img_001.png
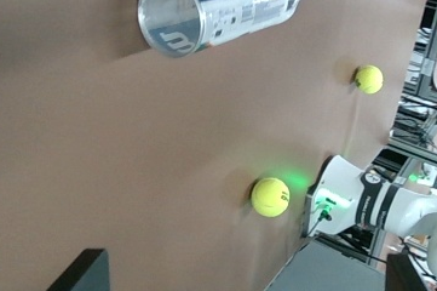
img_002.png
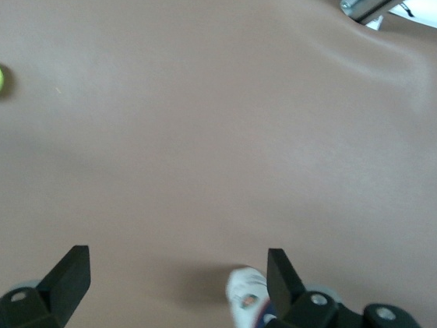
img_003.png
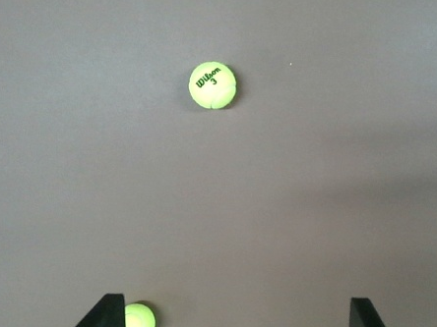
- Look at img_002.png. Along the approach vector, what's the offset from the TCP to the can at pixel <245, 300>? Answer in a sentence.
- The forward offset of the can at pixel <245, 300> from the gripper's fingertips along the approach axis is 26.5 centimetres.
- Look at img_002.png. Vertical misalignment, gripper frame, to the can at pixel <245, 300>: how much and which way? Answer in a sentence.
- In the wrist camera image, the vertical offset of the can at pixel <245, 300> from the gripper's pointing line is 18.3 centimetres down.
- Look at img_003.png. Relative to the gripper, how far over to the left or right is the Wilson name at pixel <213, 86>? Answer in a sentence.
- I need to move sideways to line up with the Wilson name at pixel <213, 86>, and the move is 5.9 centimetres to the left.
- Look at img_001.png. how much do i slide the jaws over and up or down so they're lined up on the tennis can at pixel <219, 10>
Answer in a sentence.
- To point right at the tennis can at pixel <219, 10>, I need to shift 4.6 centimetres to the left and 12.5 centimetres up.
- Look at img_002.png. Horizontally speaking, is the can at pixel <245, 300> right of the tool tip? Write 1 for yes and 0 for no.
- 1
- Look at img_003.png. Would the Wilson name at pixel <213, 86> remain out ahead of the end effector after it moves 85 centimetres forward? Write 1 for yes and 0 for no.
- 0
